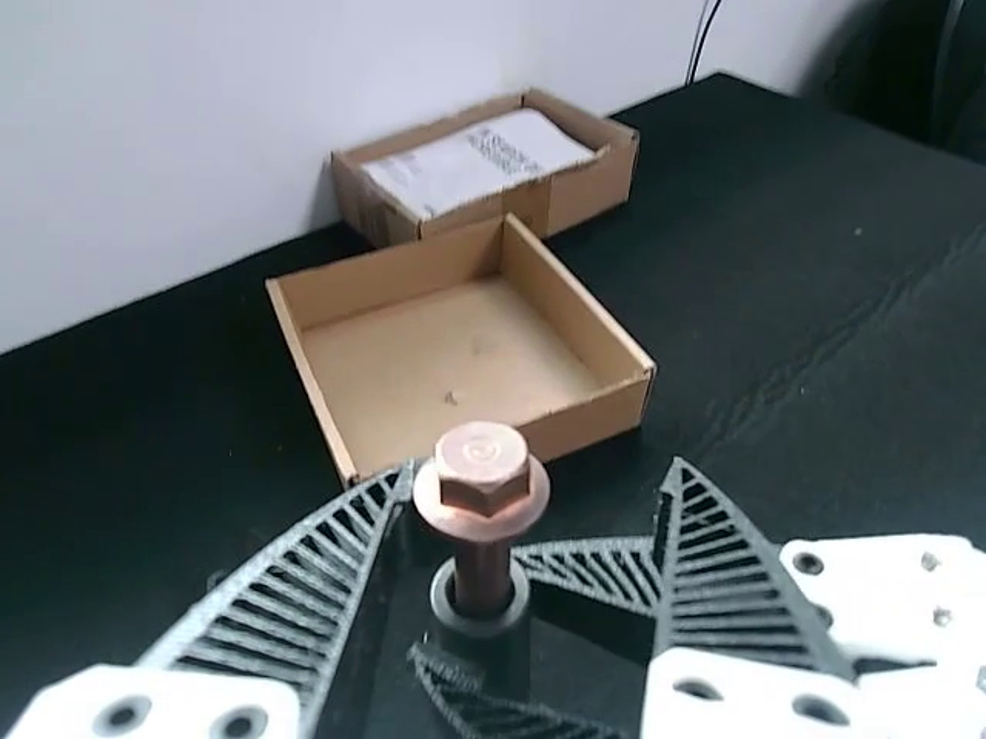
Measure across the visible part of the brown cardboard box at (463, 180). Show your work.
Actual size: about 21.6 cm
Edge pixels: (341, 209), (636, 140)
Size in pixels = sqrt((636 - 341)^2 + (209 - 140)^2) = 303 px
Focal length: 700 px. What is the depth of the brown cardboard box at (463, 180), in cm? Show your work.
Distance = focal length * actual size / size in pixels = 700 * 21.6 / 303 = 49.9 cm
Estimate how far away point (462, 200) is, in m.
0.455
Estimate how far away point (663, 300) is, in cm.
44.7
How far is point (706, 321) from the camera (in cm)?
43.4
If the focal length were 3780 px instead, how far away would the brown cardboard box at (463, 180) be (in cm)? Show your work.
Distance = focal length * actual size / size in pixels = 3780 * 21.6 / 303 = 269.5 cm
